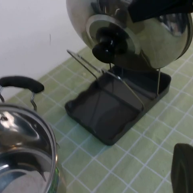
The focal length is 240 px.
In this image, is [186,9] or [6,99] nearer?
[186,9]

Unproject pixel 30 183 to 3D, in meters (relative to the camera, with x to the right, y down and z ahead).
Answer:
(-0.123, 0.163, 0.453)

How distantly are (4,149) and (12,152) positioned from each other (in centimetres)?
1.7

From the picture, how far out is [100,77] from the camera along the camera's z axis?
633 mm

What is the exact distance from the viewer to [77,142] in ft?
1.691

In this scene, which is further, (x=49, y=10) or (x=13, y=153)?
(x=49, y=10)

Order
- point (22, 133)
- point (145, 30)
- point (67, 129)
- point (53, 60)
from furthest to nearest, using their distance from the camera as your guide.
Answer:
point (53, 60) > point (67, 129) > point (22, 133) > point (145, 30)

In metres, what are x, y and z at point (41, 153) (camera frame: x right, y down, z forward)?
(-0.107, 0.111, 0.472)

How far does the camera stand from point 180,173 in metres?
0.098

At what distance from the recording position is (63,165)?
0.481m

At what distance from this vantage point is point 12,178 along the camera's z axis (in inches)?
18.32

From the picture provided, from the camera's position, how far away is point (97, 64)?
692 millimetres

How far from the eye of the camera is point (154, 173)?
43.7 cm

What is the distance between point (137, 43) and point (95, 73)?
0.985ft

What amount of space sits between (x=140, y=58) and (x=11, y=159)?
1.024 ft

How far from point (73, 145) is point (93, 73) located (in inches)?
8.97

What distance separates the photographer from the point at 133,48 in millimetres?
382

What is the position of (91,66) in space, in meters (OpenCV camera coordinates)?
(-0.015, -0.084, 0.683)

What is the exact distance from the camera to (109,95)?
1.947ft

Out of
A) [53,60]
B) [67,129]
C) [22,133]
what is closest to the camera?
[22,133]

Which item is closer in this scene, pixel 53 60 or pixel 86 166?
pixel 86 166

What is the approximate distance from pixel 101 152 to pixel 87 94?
166 mm

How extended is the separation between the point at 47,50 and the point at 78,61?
0.354 ft
